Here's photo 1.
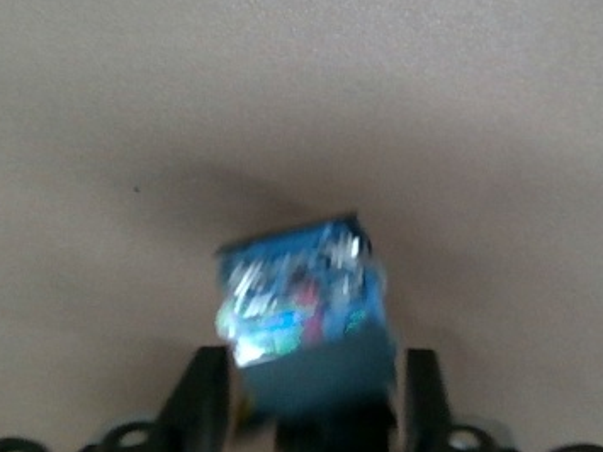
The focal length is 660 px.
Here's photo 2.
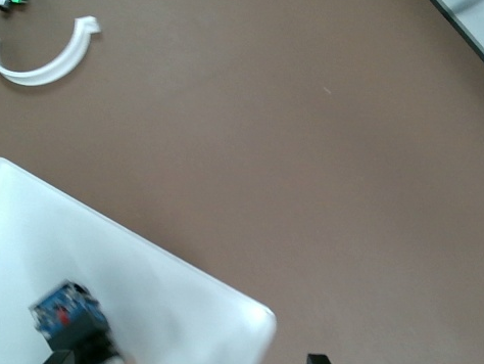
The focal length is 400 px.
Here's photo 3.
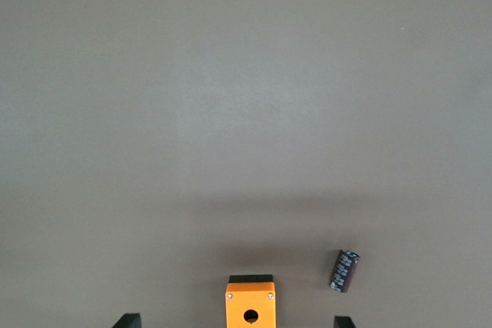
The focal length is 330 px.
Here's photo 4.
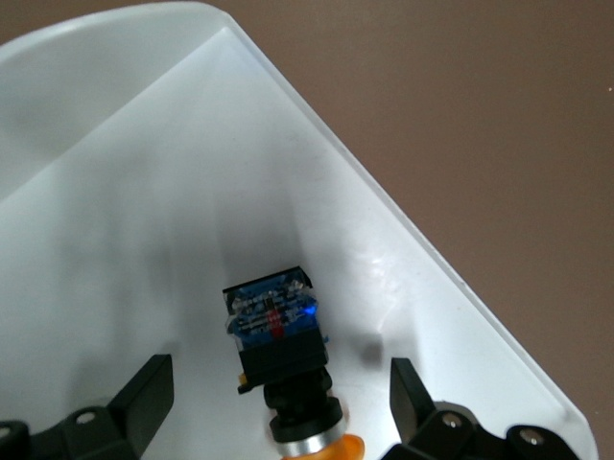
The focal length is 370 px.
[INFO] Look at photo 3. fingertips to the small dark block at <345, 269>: 371 mm
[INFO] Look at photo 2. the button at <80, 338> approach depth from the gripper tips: 94 mm
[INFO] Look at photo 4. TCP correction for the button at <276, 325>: 2 mm left, 24 mm up
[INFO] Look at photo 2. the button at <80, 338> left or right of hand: left
